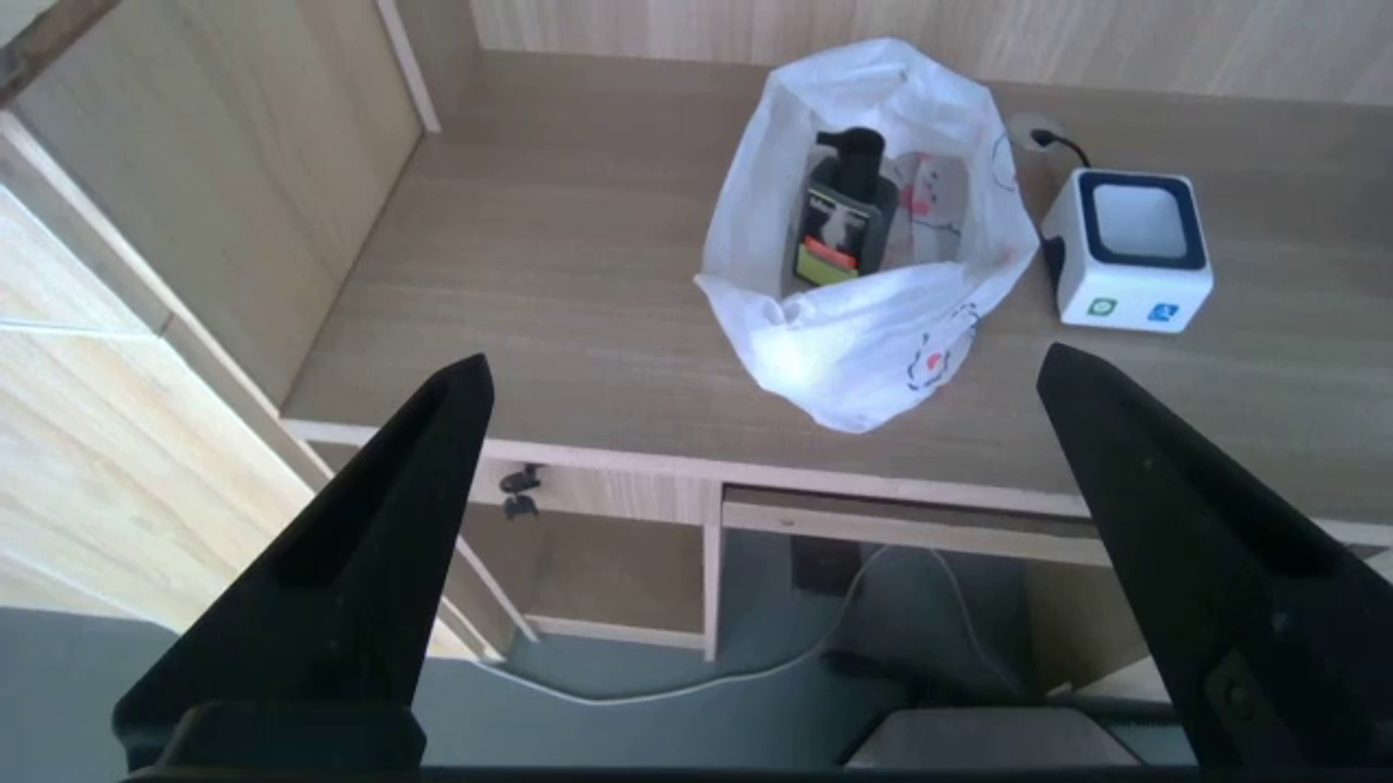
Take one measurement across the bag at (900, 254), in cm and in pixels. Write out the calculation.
Actual span ≈ 22.3 cm
Opposite edges: (735, 151), (990, 310)
Apparent span = √((990 - 735)² + (310 - 151)²) = 301 px
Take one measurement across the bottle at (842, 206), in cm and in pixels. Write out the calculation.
Actual span ≈ 6.2 cm
Opposite edges: (806, 199), (893, 217)
Apparent span = √((893 - 806)² + (217 - 199)²) = 89 px
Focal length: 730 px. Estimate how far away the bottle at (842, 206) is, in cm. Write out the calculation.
Depth = focal length · actual span / apparent span = 730 · 6.2 / 89 = 50.9 cm
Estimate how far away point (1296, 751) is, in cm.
7.5
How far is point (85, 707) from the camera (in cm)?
108.8
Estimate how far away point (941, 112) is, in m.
0.577
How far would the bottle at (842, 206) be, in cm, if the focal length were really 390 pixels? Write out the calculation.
Depth = focal length · actual span / apparent span = 390 · 6.2 / 89 = 27.2 cm
